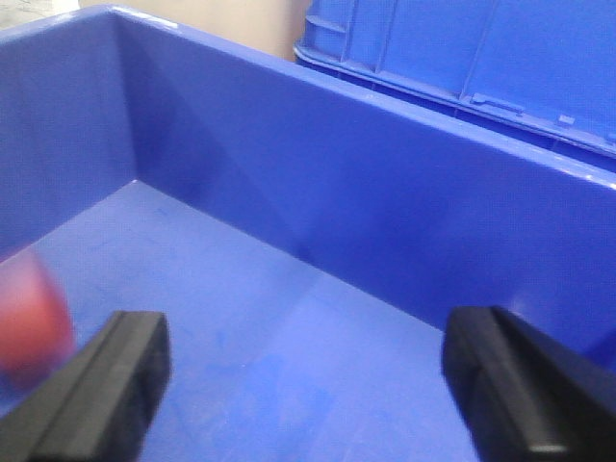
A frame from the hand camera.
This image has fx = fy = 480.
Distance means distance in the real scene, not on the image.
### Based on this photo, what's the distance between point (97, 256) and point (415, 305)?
About 27.5 centimeters

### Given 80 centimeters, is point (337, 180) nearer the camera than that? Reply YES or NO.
YES

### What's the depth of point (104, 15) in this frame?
About 38.6 centimeters

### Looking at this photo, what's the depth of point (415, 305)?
About 39.2 centimeters

